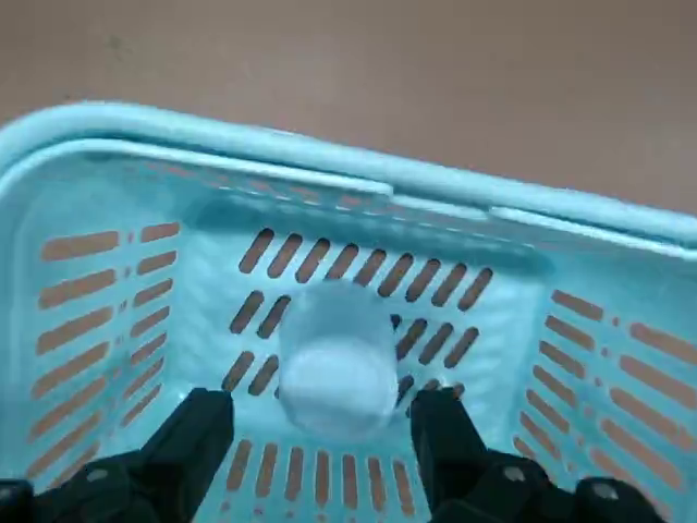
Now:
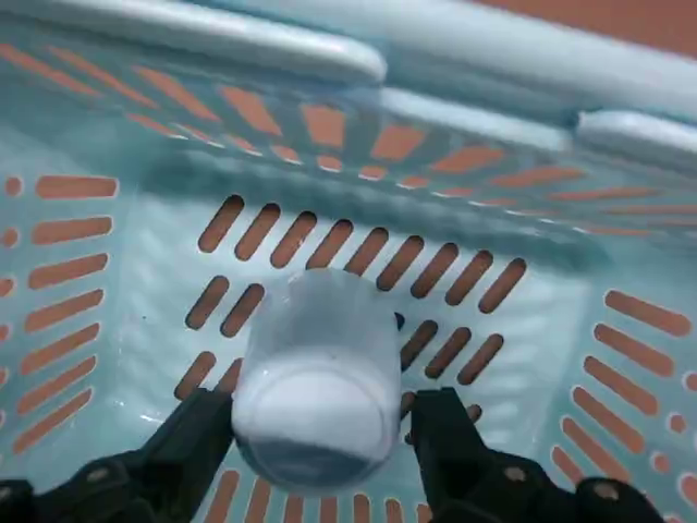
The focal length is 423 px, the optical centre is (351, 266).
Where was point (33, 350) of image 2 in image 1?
[132, 352]
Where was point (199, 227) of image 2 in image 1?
[239, 254]
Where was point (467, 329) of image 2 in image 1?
[450, 324]
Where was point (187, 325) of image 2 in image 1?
[231, 330]
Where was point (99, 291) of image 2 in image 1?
[167, 308]
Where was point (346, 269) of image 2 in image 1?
[355, 281]
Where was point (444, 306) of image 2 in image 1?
[431, 307]
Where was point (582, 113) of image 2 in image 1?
[492, 206]
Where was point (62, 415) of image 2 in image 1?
[144, 403]
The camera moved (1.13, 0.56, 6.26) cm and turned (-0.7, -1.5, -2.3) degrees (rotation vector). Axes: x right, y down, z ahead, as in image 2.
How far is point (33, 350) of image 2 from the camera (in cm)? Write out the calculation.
In image 1: (132, 352)
Lens distortion: small
Without the rotation = (132, 352) rotated by (0.7, 1.5, 2.3) degrees = (143, 337)
Disparity in x = 143 - 33 = 110 px
Pixels from centre = 143 - 351 = -208 px
Depth = (focal length * move right - pixels from centre * move ahead) / disparity = (423 * 1.13 - (-208) * 6.26) / 110 = (477.99 - (-1302.08)) / 110 = 1780.07 / 110 = 16.2 cm
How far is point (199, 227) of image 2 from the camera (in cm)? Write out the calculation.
In image 1: (239, 254)
Lens distortion: small
Without the rotation = (239, 254) rotated by (0.7, 1.5, 2.3) degrees = (251, 245)
Disparity in x = 251 - 199 = 52 px
Pixels from centre = 251 - 351 = -100 px
Depth = (focal length * move right - pixels from centre * move ahead) / disparity = (423 * 1.13 - (-100) * 6.26) / 52 = (477.99 - (-626)) / 52 = 1103.99 / 52 = 21.2 cm
